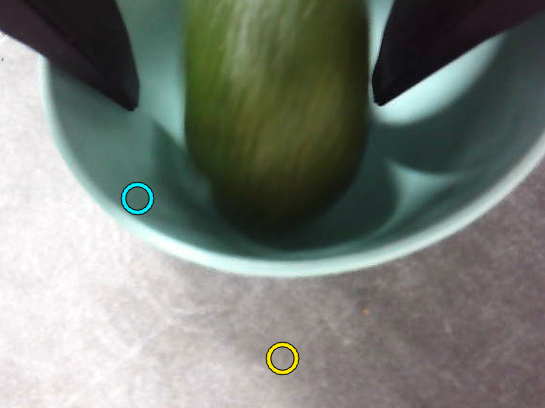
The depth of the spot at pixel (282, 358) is 13.2 centimeters.
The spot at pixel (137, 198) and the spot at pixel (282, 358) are 6.5 centimeters apart.
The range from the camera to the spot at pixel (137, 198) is 12.4 centimeters.
